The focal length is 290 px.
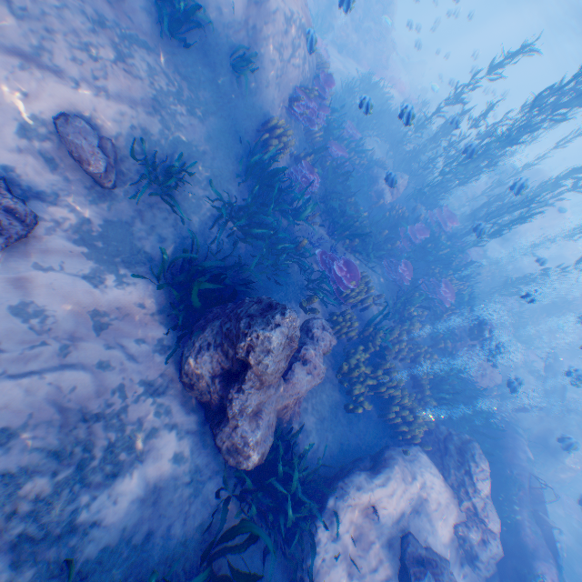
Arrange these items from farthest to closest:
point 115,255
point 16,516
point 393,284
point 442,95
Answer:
point 442,95 > point 393,284 > point 115,255 > point 16,516

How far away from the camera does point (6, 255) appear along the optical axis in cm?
430

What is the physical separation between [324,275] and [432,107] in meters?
38.0

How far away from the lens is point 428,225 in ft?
44.0

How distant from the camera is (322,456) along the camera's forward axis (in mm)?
6527

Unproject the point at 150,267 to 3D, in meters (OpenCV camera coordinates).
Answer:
(-2.83, -0.47, 5.85)

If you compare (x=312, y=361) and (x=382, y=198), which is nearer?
(x=312, y=361)

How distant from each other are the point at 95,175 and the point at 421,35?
306ft

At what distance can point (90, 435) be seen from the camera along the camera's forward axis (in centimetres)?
382

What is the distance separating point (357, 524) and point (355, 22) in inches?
1137

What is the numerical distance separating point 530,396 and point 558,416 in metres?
1.76

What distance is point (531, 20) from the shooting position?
43.0 m

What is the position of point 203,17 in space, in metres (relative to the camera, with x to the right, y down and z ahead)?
(-2.07, -6.46, 6.88)

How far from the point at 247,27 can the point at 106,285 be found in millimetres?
7899

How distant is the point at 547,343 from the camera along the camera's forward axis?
738 inches

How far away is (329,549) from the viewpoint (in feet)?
17.3

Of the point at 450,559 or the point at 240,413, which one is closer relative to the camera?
the point at 240,413

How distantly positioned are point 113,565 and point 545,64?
82697 millimetres

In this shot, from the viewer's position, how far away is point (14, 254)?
14.4 feet

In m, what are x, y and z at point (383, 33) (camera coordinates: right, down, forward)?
(7.32, -20.43, 23.06)

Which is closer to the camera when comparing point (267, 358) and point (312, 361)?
point (267, 358)

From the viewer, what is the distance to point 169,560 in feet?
12.7

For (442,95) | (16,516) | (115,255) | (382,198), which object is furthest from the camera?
(442,95)
